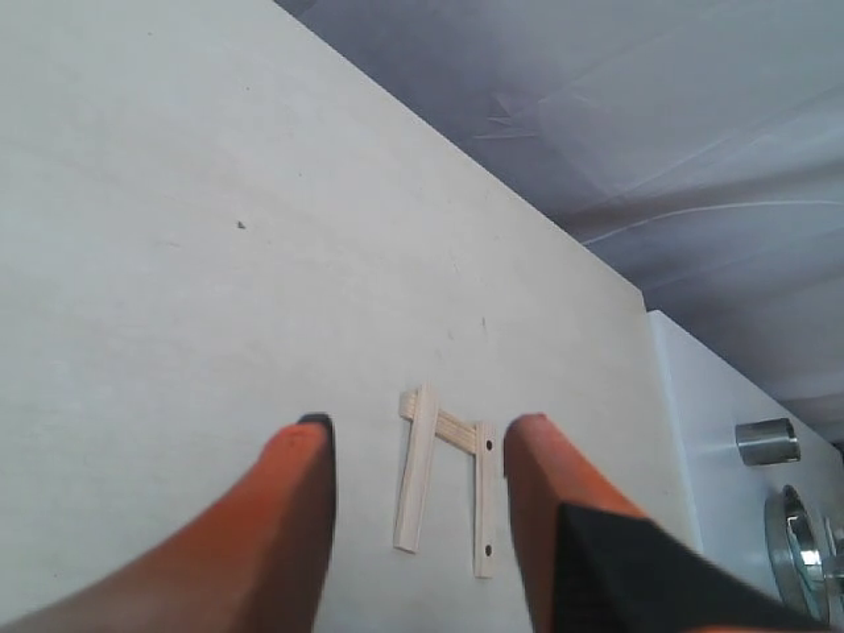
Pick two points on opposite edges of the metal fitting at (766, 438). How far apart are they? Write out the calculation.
Real size ≈ 7.2 cm
Opposite edges: (764, 421), (771, 464)
Size in the image = sqrt((771 - 764)^2 + (464 - 421)^2) = 44 px
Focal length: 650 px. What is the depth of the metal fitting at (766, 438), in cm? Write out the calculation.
Distance = focal length * real size / size in the image = 650 * 7.2 / 44 = 106.4 cm
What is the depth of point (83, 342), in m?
0.299
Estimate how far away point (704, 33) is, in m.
0.669
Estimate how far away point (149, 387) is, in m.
0.317
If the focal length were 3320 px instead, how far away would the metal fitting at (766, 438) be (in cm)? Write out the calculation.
Distance = focal length * real size / size in the image = 3320 * 7.2 / 44 = 543.3 cm
